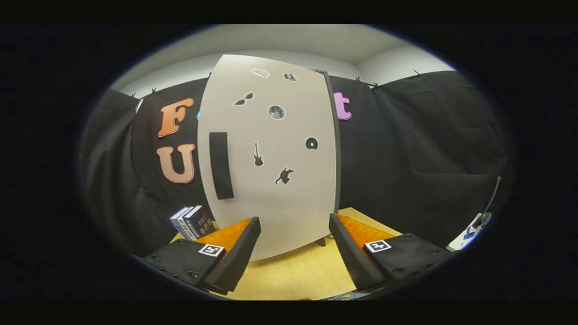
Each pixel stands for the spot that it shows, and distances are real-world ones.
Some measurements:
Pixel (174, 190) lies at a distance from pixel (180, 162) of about 20.8 cm.
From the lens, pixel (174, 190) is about 68.8 cm away.
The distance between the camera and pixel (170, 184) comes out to 68.0 cm.
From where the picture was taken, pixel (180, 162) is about 68.4 cm away.
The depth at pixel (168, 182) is 67.3 cm.
